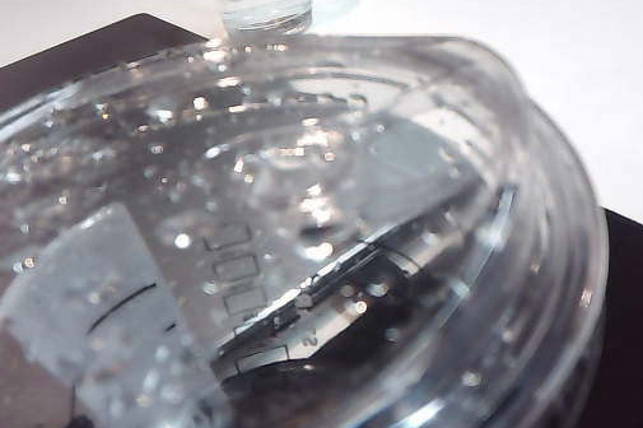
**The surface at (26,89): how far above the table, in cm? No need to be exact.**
2 cm

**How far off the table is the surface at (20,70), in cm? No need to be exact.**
2 cm

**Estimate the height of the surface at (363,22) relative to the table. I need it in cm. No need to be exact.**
0 cm

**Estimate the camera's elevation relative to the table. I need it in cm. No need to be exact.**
15 cm

